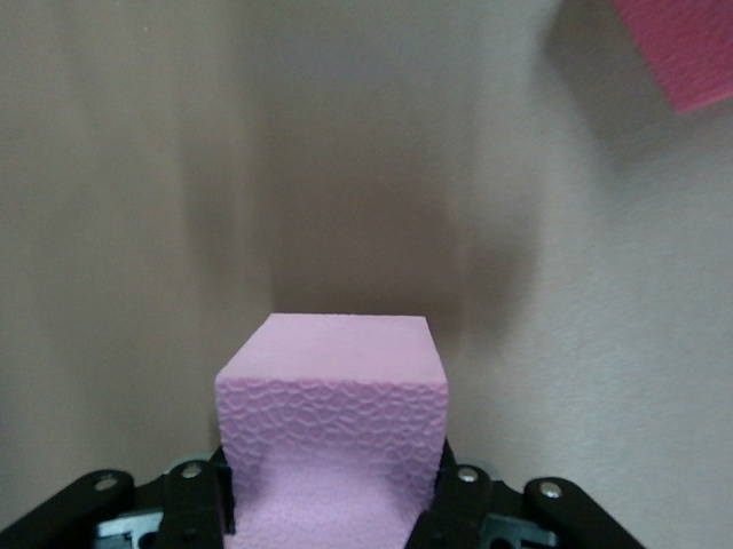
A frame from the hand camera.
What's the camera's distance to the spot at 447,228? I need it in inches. 6.7 in
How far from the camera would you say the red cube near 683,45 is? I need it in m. 0.125 m
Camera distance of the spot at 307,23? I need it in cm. 16.6 cm
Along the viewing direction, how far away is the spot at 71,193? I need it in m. 0.213 m
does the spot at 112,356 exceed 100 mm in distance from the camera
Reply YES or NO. YES
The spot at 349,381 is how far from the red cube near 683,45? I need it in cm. 13.2 cm
